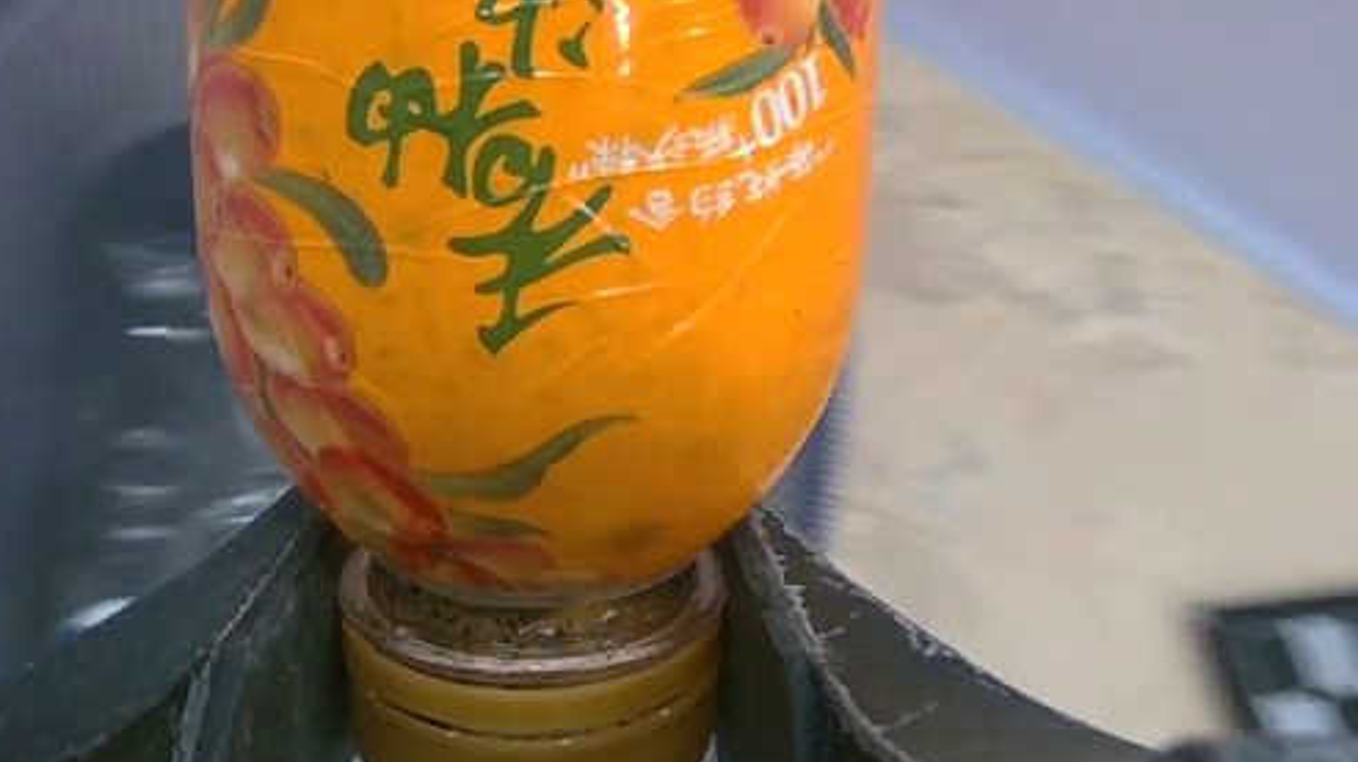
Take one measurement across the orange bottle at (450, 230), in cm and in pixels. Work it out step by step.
Physical span ≈ 5.8 cm
Opposite edges: (200, 230), (862, 230)
Span in the image = 862 - 200 = 662 px
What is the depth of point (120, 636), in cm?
9.1
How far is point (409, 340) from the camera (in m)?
0.093
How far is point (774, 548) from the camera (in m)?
0.110
